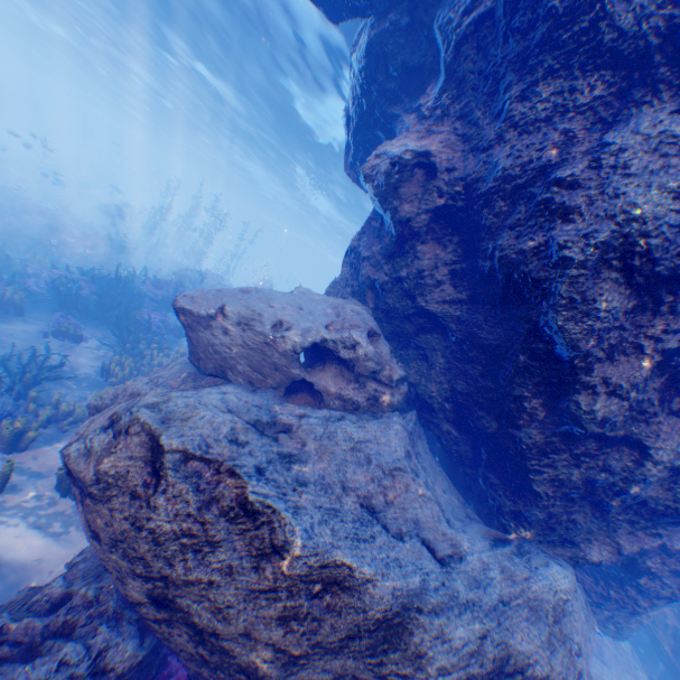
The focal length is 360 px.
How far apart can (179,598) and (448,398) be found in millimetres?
4449

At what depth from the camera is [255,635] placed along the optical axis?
3.49 metres

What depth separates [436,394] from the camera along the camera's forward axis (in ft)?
20.3

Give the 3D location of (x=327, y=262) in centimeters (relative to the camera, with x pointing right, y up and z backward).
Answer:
(-237, 1548, -7133)

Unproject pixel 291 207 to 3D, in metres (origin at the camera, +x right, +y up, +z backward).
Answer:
(-5.43, 15.09, -40.70)

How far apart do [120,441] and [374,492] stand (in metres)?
3.05

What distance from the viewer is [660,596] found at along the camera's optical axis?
6247mm

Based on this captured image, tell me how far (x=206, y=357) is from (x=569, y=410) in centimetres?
531

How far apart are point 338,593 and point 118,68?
38.6 m

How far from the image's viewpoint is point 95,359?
10.3m

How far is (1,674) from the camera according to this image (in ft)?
9.78

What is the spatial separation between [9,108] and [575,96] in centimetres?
7203

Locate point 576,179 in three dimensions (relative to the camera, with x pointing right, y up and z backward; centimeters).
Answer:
(245, 166, -365)

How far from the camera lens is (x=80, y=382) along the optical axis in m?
9.34

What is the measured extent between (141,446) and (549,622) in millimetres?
5231

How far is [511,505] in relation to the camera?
542 cm

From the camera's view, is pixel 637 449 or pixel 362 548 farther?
pixel 637 449

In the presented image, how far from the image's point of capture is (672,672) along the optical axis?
8.93m

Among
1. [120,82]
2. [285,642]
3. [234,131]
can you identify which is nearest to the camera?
[285,642]

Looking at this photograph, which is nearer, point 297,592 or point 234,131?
point 297,592

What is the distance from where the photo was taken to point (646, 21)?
3.33m

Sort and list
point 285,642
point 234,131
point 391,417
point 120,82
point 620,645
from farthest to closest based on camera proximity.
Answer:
point 120,82 > point 234,131 > point 620,645 > point 391,417 > point 285,642

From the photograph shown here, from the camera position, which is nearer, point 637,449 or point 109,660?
point 109,660
